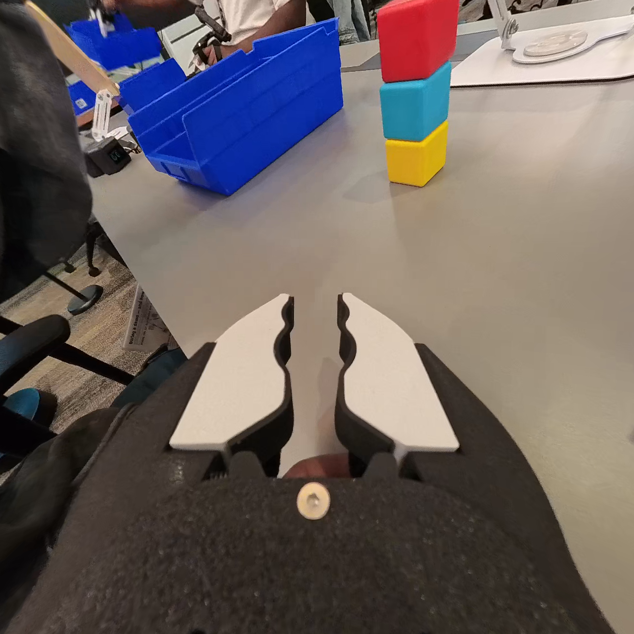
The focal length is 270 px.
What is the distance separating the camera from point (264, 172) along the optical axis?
0.397m

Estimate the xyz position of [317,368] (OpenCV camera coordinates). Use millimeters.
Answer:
(0, 35, 183)

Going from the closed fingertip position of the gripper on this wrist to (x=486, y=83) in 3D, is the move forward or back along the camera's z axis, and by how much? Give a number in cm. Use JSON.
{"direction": "forward", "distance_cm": 19.9}

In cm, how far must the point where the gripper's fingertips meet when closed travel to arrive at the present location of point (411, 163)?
19.5

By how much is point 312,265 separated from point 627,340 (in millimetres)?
207

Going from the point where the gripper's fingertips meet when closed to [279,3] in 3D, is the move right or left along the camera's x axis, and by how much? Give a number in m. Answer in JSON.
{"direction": "left", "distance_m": 0.132}

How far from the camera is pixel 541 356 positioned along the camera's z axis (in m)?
0.147

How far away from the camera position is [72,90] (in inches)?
56.17

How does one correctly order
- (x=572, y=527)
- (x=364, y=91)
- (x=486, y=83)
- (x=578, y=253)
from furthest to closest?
(x=364, y=91) → (x=486, y=83) → (x=578, y=253) → (x=572, y=527)

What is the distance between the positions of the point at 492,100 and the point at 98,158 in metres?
0.839

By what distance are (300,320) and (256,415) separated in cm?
14.5

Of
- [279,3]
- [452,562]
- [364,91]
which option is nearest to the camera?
[452,562]

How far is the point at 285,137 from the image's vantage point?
40.2cm

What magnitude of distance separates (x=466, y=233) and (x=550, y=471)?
0.545 feet

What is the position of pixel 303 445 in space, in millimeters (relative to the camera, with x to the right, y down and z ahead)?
(-8, 76, 157)

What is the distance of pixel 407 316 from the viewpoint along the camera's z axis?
0.186 metres

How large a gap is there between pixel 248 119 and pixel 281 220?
0.162 metres

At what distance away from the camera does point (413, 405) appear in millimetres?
72

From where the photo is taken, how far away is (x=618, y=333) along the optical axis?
0.142m

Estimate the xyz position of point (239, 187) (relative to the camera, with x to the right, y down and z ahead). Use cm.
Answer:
(-11.2, -18.9, 38.7)

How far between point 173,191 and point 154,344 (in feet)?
1.526

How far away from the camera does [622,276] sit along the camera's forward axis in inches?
6.22

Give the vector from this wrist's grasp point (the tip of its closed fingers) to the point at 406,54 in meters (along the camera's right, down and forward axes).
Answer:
(0.067, -0.183, 0.052)

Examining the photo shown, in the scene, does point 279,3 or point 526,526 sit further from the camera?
point 279,3

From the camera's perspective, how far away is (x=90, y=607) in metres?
0.038

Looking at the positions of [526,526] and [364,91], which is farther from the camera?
[364,91]

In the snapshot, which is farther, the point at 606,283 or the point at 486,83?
the point at 486,83
